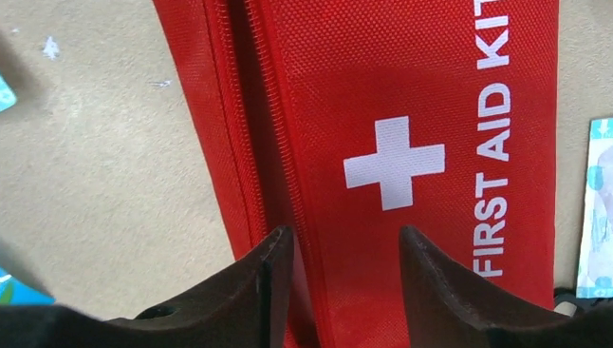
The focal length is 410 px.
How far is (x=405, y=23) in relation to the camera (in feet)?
0.410

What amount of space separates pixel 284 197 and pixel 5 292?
0.393ft

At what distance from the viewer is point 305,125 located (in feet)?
0.443

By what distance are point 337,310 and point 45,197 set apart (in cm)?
12.3

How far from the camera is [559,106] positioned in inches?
6.33

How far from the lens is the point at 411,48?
0.128 metres

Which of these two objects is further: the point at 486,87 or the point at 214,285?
the point at 486,87

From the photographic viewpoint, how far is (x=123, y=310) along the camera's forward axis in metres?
0.188

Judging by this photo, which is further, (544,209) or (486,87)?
(544,209)

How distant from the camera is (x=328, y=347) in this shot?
17.3 centimetres

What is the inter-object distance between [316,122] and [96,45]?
81 mm

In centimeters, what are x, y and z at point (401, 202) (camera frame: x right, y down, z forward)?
(3.6, 1.0, 15.0)

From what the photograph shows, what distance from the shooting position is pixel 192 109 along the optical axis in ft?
0.485

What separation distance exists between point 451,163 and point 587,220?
0.085 m

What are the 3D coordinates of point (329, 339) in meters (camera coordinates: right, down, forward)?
(0.010, 0.070, 0.172)

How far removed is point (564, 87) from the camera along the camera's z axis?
0.158 metres

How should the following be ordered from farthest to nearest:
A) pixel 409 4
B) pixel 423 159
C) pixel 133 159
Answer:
pixel 133 159
pixel 423 159
pixel 409 4

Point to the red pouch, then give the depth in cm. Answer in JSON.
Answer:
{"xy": [396, 98], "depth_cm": 13.4}
